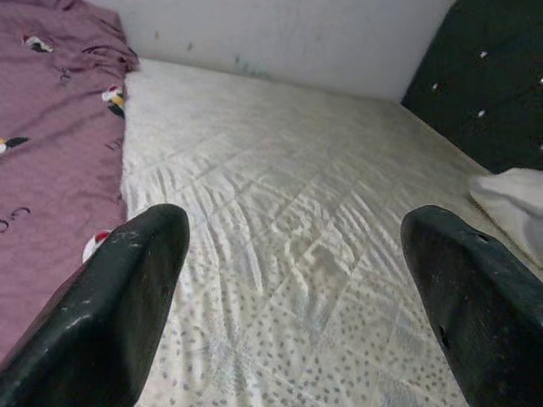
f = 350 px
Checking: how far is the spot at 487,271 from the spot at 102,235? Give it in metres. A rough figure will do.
0.55m

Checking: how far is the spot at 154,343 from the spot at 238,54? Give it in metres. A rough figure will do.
1.37m

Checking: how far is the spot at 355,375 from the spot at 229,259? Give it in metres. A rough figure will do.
0.26m

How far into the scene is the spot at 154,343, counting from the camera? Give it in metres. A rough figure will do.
0.08m

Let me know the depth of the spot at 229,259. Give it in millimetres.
581mm

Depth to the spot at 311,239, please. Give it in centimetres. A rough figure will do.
68cm

